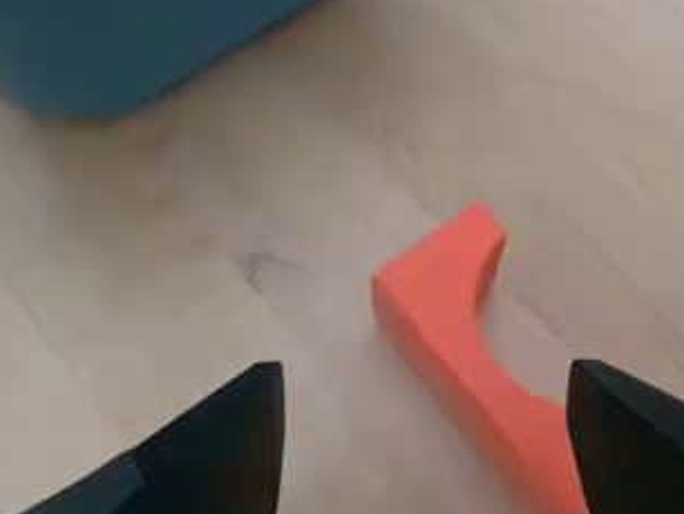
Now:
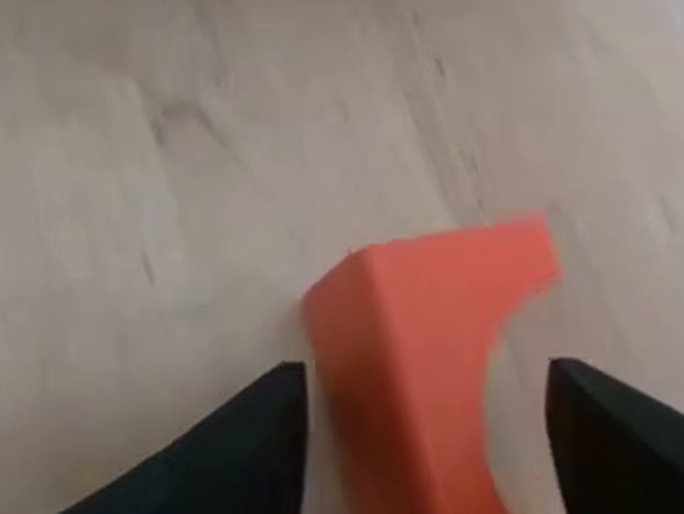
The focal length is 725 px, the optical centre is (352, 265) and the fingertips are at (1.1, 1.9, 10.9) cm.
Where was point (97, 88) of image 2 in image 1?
[200, 267]
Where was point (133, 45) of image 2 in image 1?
[214, 236]
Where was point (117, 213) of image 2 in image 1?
[246, 339]
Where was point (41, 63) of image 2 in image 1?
[157, 263]
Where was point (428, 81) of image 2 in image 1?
[410, 165]
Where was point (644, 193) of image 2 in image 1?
[604, 158]
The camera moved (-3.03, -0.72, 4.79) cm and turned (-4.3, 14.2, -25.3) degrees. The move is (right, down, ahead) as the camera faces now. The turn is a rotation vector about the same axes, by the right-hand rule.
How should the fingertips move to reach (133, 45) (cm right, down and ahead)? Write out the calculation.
Match in image 1: (214, 236)
Lens distortion: small
Corrected for the turn = (214, 236) rotated by (4.3, -14.2, 25.3) degrees = (60, 75)
Parallax in x = 60 - 133 = -73 px
Pixels from centre = 60 - 352 = -292 px
Depth = (focal length * move right - pixels from centre * move ahead) / parallax = (725 * (-3.03) - (-292) * 4.79) / (-73) = (-2196.75 - (-1398.68)) / (-73) = -798.07 / (-73) = 10.9 cm
Right of the camera = (x - centre x) * depth / focal length = (133 - 352) * 10.9 / 725 = -3.3 cm
Down from the camera = (y - centre y) * depth / focal length = (45 - 265) * 10.9 / 725 = -3.3 cm
From the fingertips = (right, down, depth) - fingertips = (-3.3, -3.3, 10.9) - (1.1, 1.9, 10.9) = (-4.4, -5.2, 0.0) cm
Is that point where the fingertips would close? no
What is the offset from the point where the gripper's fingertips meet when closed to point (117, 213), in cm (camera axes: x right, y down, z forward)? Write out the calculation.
Match in image 1: (246, 339)
Lens distortion: small
Corrected for the turn = (246, 339) rotated by (4.3, -14.2, 25.3) degrees = (46, 192)
Parallax in x = 46 - 117 = -71 px
Pixels from centre = 46 - 352 = -306 px
Depth = (focal length * move right - pixels from centre * move ahead) / parallax = (725 * (-3.03) - (-306) * 4.79) / (-71) = (-2196.75 - (-1465.74)) / (-71) = -731.01 / (-71) = 10.3 cm
Right of the camera = (x - centre x) * depth / focal length = (117 - 352) * 10.3 / 725 = -3.3 cm
Down from the camera = (y - centre y) * depth / focal length = (213 - 265) * 10.3 / 725 = -0.7 cm
From the fingertips = (right, down, depth) - fingertips = (-3.3, -0.7, 10.3) - (1.1, 1.9, 10.9) = (-4.4, -2.6, -0.6) cm
Is that point where the fingertips would close? no
